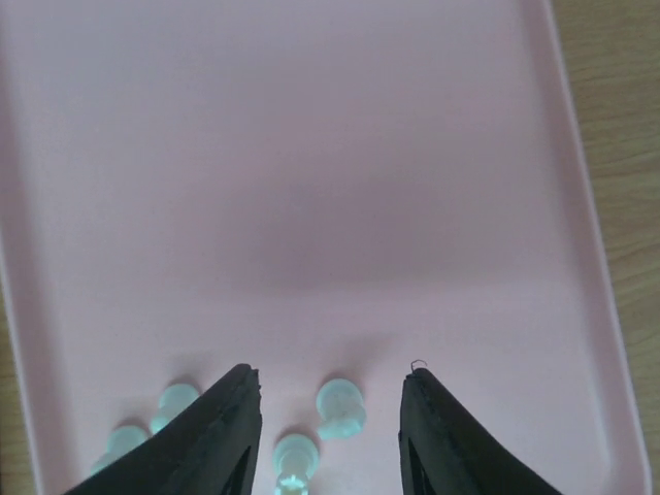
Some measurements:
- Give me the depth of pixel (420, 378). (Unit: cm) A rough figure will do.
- Maybe 8 cm.
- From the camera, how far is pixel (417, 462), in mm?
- Pixel (417, 462) sits about 78 mm away.
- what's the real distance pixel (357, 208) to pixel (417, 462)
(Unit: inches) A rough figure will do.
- I get 4 in.
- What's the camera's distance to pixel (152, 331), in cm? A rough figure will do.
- 16 cm.
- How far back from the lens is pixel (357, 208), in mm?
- Looks like 161 mm.
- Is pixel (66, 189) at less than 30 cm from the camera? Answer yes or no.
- yes
